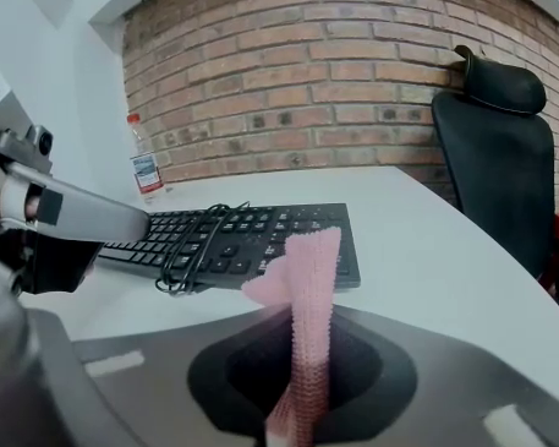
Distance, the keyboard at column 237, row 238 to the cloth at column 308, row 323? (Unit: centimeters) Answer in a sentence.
distance from the keyboard at column 237, row 238 to the cloth at column 308, row 323 is roughly 13.2 cm
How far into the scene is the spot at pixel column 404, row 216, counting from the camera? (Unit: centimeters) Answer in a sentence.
The z-distance from the camera to the spot at pixel column 404, row 216 is 22.2 cm.
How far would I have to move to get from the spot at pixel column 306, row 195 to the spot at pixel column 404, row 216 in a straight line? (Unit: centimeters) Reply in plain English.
Straight-line distance, the spot at pixel column 306, row 195 to the spot at pixel column 404, row 216: 17.7 cm.
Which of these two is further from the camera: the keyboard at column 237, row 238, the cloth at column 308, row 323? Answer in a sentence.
From the camera's viewpoint, the farther of the keyboard at column 237, row 238 and the cloth at column 308, row 323 is the keyboard.
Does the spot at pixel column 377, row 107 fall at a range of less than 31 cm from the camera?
no
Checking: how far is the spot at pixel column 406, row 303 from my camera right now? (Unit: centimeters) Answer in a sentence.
Relative to the camera, the spot at pixel column 406, row 303 sits at a depth of 11.7 cm.
